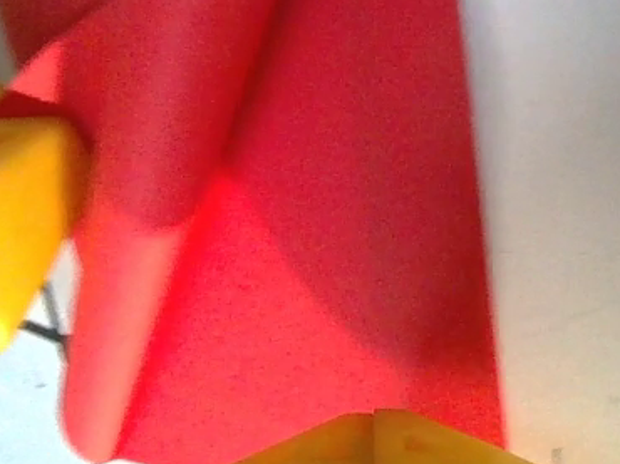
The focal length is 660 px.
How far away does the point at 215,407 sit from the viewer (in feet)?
0.42

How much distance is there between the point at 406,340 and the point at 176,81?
47 millimetres

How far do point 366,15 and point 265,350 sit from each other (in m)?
0.06

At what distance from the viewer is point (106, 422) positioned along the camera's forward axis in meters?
0.14

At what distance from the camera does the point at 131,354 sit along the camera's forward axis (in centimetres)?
12.2

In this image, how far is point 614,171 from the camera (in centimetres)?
6.7

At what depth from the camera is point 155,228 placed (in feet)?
0.33

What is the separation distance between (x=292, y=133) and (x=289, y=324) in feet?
0.11

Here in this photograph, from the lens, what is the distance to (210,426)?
0.13 meters

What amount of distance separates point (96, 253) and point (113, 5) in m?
0.04

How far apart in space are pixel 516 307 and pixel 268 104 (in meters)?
0.04

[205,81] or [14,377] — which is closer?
[205,81]

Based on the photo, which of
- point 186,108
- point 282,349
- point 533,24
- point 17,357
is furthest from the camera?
point 17,357

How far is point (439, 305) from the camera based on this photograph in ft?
0.29

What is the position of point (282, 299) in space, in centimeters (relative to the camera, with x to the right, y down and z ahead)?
(-0.4, 1.1, 10.7)

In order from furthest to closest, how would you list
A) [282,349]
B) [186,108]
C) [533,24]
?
[282,349] → [186,108] → [533,24]

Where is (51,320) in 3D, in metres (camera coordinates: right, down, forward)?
(-0.064, 0.022, 0.169)

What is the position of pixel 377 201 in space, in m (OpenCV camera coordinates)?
(0.009, -0.004, 0.088)

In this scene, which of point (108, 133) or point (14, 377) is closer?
point (108, 133)

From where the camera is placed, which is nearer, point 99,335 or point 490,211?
point 490,211

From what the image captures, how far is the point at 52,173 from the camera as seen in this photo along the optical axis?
4.66 inches

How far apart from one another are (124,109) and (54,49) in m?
0.03

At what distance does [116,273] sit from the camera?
10.9cm
